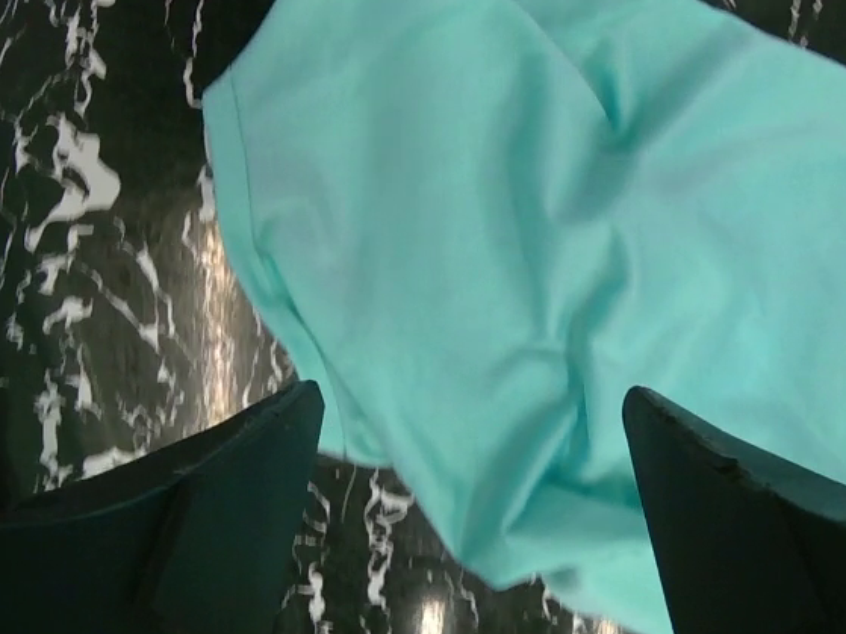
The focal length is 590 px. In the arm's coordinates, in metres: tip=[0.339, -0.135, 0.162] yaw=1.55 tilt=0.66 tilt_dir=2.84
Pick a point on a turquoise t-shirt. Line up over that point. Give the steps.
Turquoise t-shirt: pixel (527, 188)
Spot straight below the gripper: (410, 291)
Error right in the image ≈ 0.057 m
Error up in the image ≈ 0.050 m
Image right, in the arm's axes = (cos(yaw), sin(yaw)) = (cos(1.55), sin(1.55)) = (0.021, 1.000)
Image up, in the arm's axes = (-sin(yaw), cos(yaw)) = (-1.000, 0.021)
Move = error right · image right + error up · image up = 0.057 · (0.021, 1.000) + 0.050 · (-1.000, 0.021) = (-0.049, 0.058) m
New position = tip + move = (0.339, -0.135) + (-0.049, 0.058) = (0.290, -0.077) m
Length of the move = √((-0.049)² + 0.058²) = 0.076 m
Lined up before moving (within 0.02 m)? 0.076 ≥ 0.02, so no
